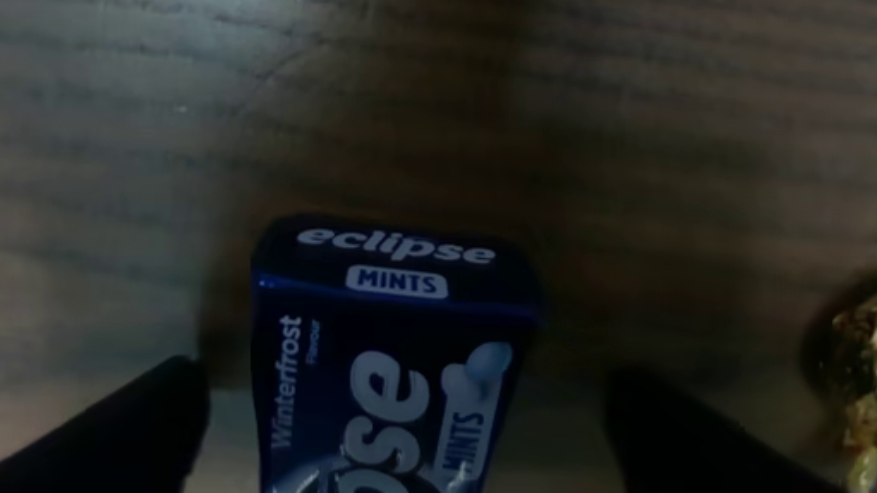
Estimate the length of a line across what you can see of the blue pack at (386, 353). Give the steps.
Real size ≈ 3.6 cm
Edges: (251, 353), (524, 353)
Apparent size = 524 - 251 = 273 px
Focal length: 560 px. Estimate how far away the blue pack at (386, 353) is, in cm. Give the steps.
Depth = focal length * real size / apparent size = 560 * 3.6 / 273 = 7.4 cm
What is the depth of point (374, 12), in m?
0.081
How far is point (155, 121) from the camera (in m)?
0.086
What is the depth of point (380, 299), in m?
0.072
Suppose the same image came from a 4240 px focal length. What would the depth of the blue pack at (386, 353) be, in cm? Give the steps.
Depth = focal length * real size / apparent size = 4240 * 3.6 / 273 = 55.9 cm
